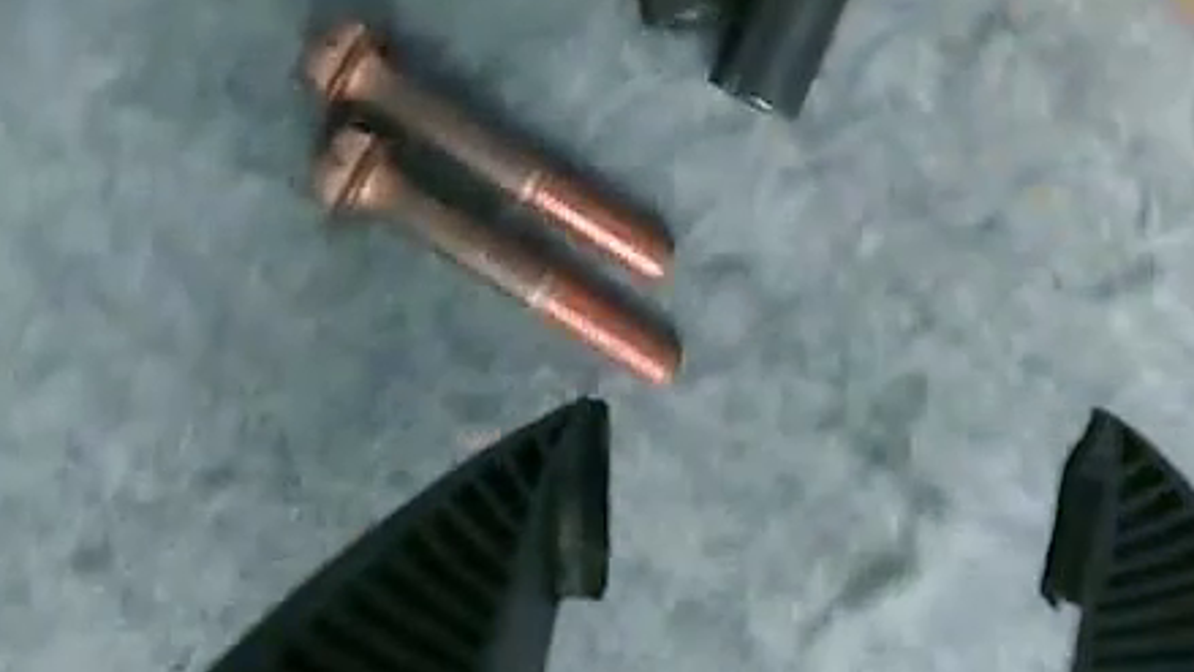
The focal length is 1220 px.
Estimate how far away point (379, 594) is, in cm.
9.1
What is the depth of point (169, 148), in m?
0.223
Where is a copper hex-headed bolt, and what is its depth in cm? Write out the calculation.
Pixel: (357, 180)
Opposite edges: (323, 157), (678, 347)
Apparent size = sqrt((678 - 323)^2 + (347 - 157)^2) = 403 px
Physical size ≈ 7.1 cm
Distance = focal length * physical size / apparent size = 1220 * 7.1 / 403 = 21.5 cm
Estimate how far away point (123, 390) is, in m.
0.227
